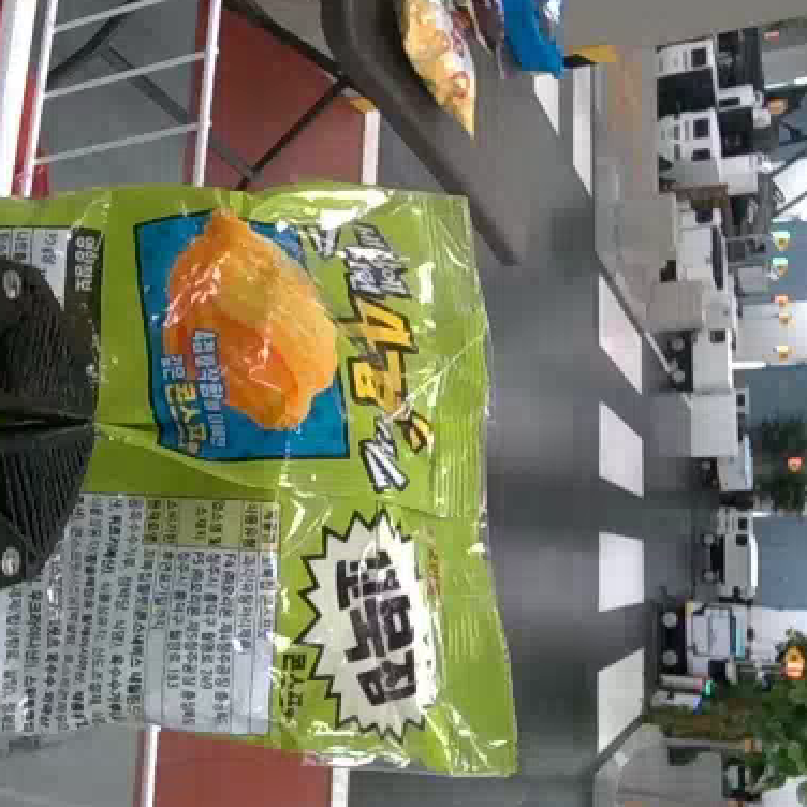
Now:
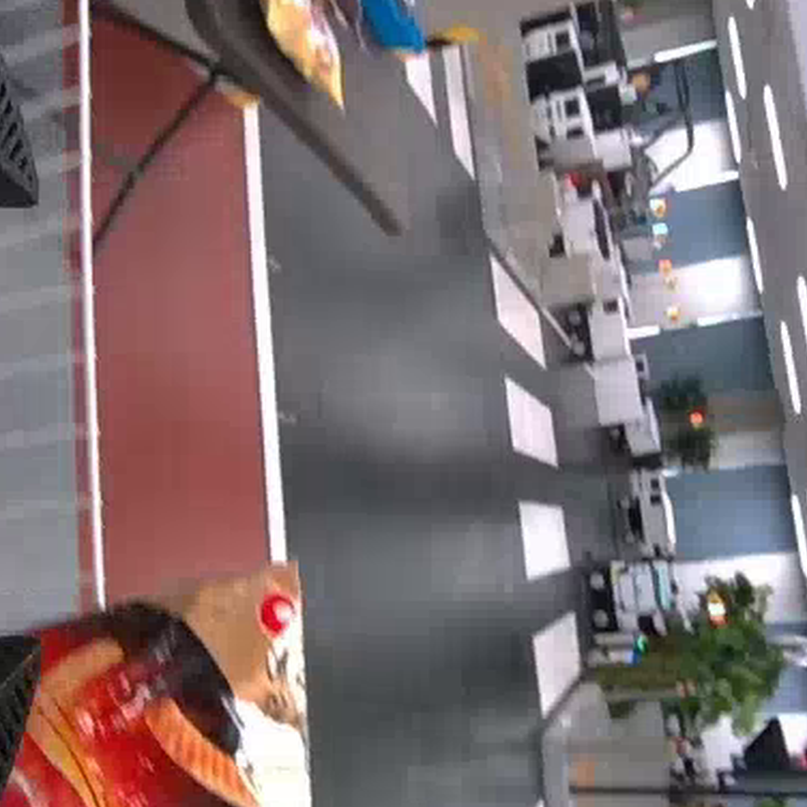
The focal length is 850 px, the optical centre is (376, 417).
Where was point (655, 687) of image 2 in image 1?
[719, 738]
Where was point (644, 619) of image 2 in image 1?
[716, 664]
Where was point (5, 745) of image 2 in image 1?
on the gripper
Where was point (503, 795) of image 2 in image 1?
out of view
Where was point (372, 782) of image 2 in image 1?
[417, 805]
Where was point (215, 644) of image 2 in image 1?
out of view
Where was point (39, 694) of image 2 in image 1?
out of view
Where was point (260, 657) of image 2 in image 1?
out of view
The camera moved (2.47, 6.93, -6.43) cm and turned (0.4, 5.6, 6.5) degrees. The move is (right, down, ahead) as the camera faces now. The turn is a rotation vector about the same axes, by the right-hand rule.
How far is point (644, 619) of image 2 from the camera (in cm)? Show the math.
Match in image 1: (716, 664)
Lens distortion: small
Without the rotation = (716, 664) rotated by (-0.4, -5.6, -6.5) degrees = (649, 628)
Disparity in y = 628 - 619 = 9 px, too small to triangulate
Depth by eye ≈ 713.6 cm
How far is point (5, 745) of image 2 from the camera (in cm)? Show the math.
Match in image 1: it moves with the camera, so can't triangulate
Depth by eye ≈ 13.6 cm
